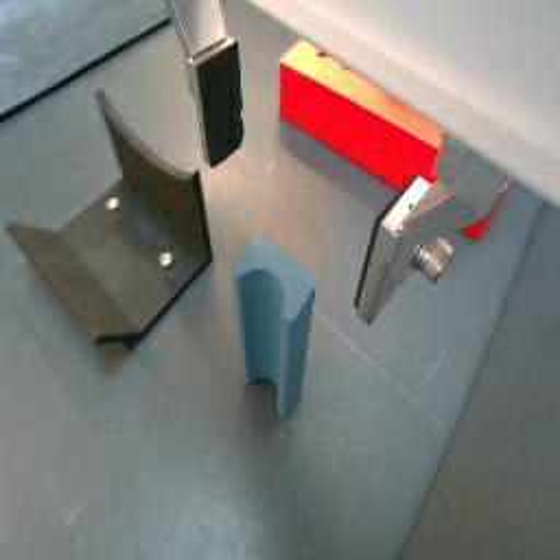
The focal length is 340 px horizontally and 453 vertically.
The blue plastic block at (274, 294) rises 10 centimetres from the table.
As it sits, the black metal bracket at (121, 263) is 6 centimetres tall.
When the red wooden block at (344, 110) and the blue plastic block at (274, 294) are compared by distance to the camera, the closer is the blue plastic block.
